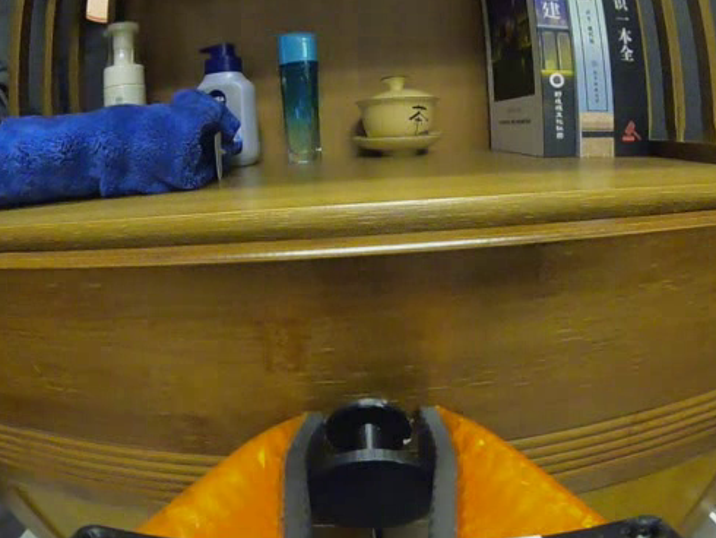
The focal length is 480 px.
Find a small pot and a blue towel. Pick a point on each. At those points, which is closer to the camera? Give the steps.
Small pot: at (399, 111), depth: about 43.6 cm
Blue towel: at (114, 151), depth: about 23.6 cm
Comparison: 23.6 < 43.6
Closer to the camera: blue towel
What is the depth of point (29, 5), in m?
0.275
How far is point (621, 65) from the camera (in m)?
0.345
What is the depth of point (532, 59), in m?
0.367
